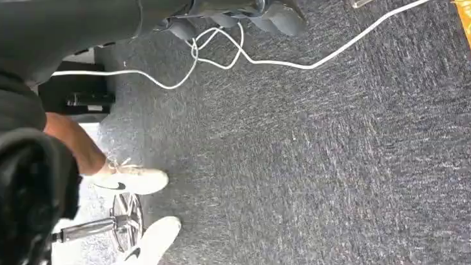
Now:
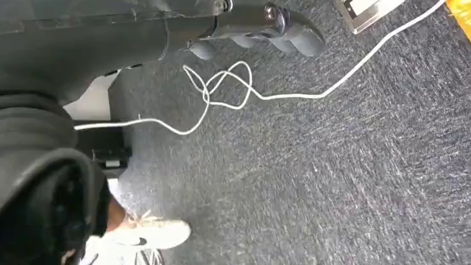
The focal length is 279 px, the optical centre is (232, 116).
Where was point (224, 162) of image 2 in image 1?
[207, 119]
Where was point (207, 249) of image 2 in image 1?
[182, 198]
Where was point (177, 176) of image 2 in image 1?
[159, 128]
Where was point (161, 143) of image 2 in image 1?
[145, 94]
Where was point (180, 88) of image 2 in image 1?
[169, 38]
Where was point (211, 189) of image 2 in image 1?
[191, 144]
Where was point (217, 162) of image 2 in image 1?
[200, 119]
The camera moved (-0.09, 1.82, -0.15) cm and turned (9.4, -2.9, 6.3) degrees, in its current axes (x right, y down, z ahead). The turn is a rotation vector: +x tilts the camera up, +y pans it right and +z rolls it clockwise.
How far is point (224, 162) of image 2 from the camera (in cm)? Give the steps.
Match in image 1: (207, 119)
Lens distortion: small
With the camera's turn undone = (207, 119) rotated by (-9.4, 2.9, -6.3) degrees = (224, 167)
Parallax in y = 167 - 162 = 5 px, too small to triangulate
Estimated depth ~ 90.1 cm
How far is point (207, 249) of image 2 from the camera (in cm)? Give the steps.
Match in image 1: (182, 198)
Lens distortion: small
With the camera's turn undone = (182, 198) rotated by (-9.4, 2.9, -6.3) degrees = (206, 255)
Parallax in y = 255 - 249 = 6 px, too small to triangulate
Estimated depth ~ 97.7 cm
